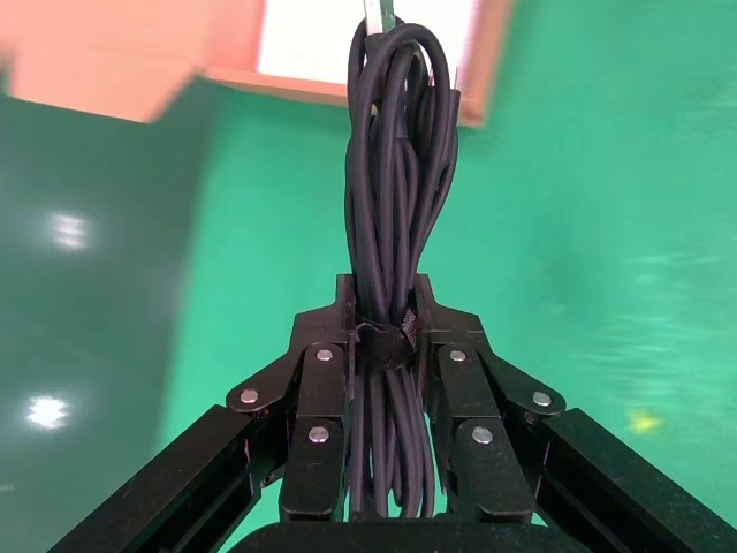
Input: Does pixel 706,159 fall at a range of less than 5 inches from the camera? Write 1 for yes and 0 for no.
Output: 0
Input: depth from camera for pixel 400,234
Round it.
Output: 6 inches.
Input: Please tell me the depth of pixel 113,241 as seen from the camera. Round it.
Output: 17 inches.
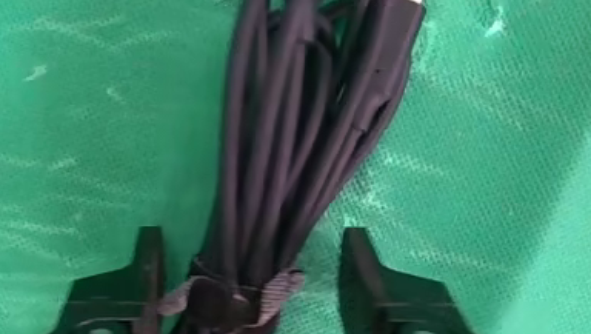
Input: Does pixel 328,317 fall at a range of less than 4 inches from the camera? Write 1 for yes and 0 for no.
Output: 0
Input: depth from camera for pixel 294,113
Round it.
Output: 6 inches.
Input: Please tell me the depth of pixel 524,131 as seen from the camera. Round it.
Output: 7 inches.
